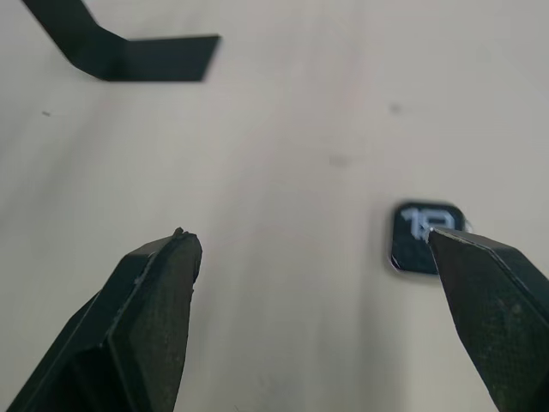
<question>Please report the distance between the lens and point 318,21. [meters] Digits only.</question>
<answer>0.256</answer>
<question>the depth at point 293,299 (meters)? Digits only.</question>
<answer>0.154</answer>
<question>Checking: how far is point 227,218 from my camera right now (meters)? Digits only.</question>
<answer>0.182</answer>
